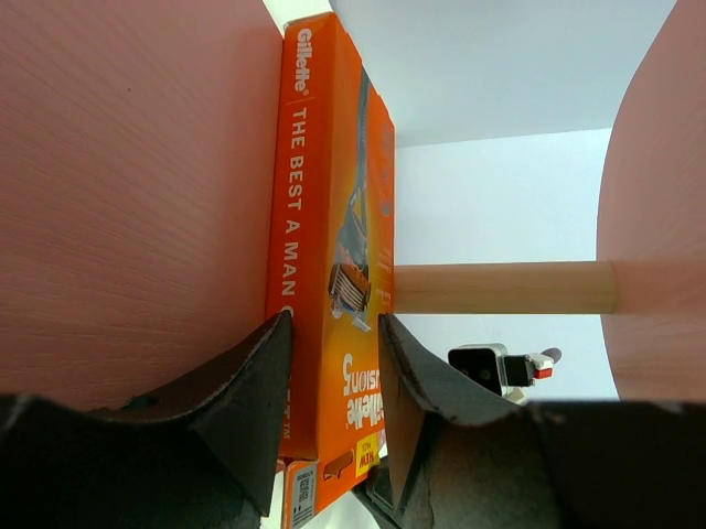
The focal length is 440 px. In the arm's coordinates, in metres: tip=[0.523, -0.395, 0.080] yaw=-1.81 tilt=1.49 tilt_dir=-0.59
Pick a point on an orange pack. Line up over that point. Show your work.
Orange pack: at (329, 276)
Going straight down, the gripper lands at: (324, 319)
Gap right in the image ≈ 0.000 m
Gap up in the image ≈ 0.016 m
Image right, in the arm's axes = (cos(yaw), sin(yaw)) = (cos(-1.81), sin(-1.81)) = (-0.237, -0.972)
Image up, in the arm's axes = (-sin(yaw), cos(yaw)) = (0.972, -0.237)
Move = gap right · image right + gap up · image up = 0.000 · (-0.237, -0.972) + 0.016 · (0.972, -0.237) = (0.016, -0.004) m
New position = tip + move = (0.523, -0.395) + (0.016, -0.004) = (0.539, -0.399) m
Distance to move = √(0.016² + (-0.004)²) = 0.016 m
Already lined up (within 0.02 m)? 0.016 < 0.02, so yes
